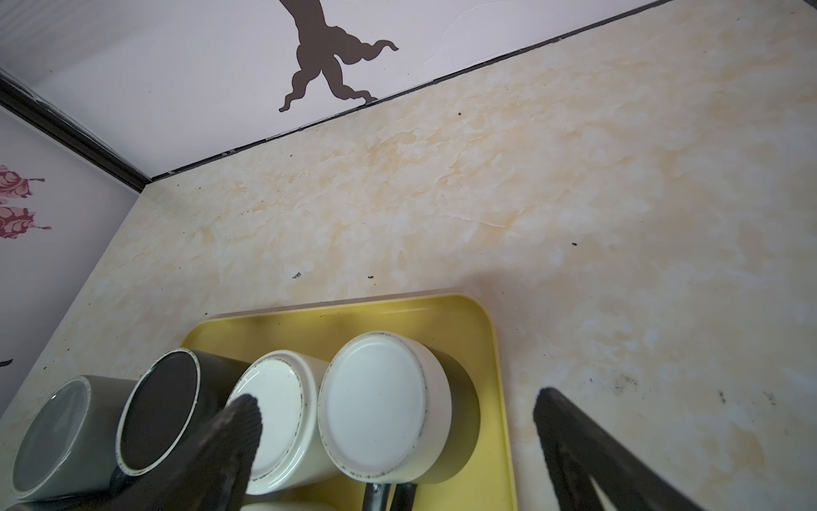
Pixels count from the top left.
The sideways correction needed to align the end effector with the cream mug at (x=279, y=411) is 78 mm to the left.
